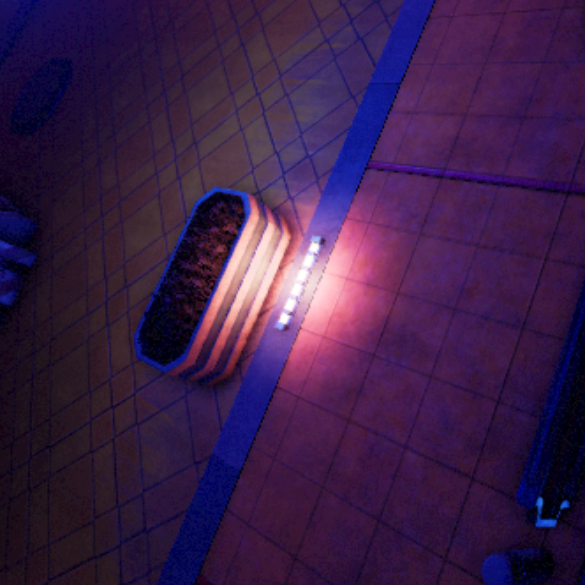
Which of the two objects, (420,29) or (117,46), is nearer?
(420,29)

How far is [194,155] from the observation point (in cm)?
902

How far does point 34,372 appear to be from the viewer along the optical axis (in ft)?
31.6

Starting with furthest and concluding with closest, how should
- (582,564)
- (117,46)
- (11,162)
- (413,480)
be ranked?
(11,162) > (117,46) > (413,480) > (582,564)

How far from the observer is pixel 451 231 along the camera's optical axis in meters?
5.78

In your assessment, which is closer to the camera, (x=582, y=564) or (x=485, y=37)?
(x=582, y=564)

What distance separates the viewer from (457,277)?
220 inches

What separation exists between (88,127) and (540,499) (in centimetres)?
1073

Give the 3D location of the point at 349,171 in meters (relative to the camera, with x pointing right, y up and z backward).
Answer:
(0.74, 1.52, -6.90)

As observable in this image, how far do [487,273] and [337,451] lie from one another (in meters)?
2.34

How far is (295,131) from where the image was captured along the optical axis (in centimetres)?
779

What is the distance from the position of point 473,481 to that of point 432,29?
213 inches

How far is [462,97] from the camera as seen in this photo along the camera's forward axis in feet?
20.5

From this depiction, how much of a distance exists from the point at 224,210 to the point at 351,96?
2330 mm

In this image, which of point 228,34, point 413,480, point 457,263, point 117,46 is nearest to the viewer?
point 413,480

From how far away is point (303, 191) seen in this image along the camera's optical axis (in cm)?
730

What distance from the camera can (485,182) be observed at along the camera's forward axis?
5721 mm

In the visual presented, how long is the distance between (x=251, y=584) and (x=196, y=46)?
8.57 m

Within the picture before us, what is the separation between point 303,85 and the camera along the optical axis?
799cm

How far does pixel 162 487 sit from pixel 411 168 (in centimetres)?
480

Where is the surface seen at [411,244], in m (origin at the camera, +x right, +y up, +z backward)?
(1.33, 0.55, -6.04)

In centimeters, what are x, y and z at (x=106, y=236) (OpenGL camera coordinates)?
(-303, 97, -974)

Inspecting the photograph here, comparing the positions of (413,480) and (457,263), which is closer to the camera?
(413,480)
